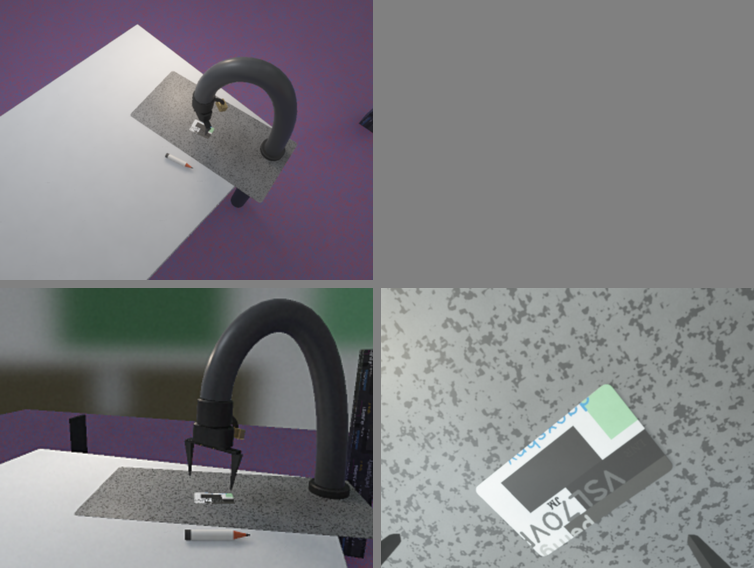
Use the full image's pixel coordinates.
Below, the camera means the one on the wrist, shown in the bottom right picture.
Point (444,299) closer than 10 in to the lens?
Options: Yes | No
Yes
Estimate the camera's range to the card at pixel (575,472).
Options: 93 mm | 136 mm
136 mm
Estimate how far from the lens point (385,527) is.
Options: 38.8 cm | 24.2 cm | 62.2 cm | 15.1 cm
15.1 cm
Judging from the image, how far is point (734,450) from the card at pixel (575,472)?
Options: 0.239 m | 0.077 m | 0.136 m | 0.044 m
0.077 m
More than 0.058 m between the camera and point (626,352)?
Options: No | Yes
Yes
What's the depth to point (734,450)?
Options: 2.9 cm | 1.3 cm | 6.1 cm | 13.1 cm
13.1 cm
